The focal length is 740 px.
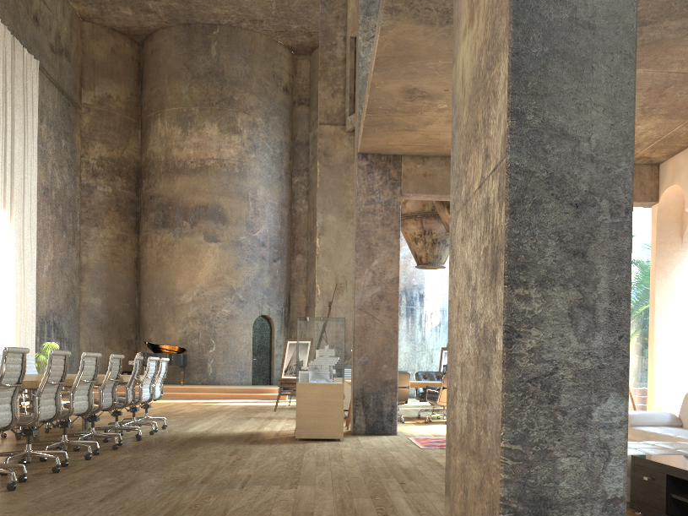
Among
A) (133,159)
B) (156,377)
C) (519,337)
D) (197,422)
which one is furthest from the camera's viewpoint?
(133,159)

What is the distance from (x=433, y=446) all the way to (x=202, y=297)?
52.7 feet

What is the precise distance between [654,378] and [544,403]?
343 inches

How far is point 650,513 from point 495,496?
237 centimetres

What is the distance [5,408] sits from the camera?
5506 mm

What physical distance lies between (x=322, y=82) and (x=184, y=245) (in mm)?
8217

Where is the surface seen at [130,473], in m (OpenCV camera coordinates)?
(-1.79, 1.79, 6.09)

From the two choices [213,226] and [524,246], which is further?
[213,226]

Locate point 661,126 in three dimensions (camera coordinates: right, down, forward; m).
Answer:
(3.78, -1.55, 9.05)

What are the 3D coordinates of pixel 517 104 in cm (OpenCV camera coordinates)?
(59, -51, 261)

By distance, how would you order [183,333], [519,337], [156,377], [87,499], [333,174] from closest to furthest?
[519,337]
[87,499]
[156,377]
[333,174]
[183,333]

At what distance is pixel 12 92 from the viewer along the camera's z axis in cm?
1879

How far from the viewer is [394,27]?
6801mm

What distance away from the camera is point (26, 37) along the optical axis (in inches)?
800

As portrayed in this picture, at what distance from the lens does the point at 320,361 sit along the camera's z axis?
27.5 meters

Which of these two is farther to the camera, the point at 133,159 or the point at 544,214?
the point at 133,159

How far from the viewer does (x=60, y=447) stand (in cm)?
740

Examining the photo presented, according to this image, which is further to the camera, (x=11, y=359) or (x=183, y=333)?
(x=183, y=333)

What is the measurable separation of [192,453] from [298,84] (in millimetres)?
20599

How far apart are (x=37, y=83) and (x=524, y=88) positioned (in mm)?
20078

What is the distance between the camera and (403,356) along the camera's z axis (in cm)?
2353

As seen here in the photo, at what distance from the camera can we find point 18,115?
1910 cm

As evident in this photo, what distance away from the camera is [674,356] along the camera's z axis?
405 inches
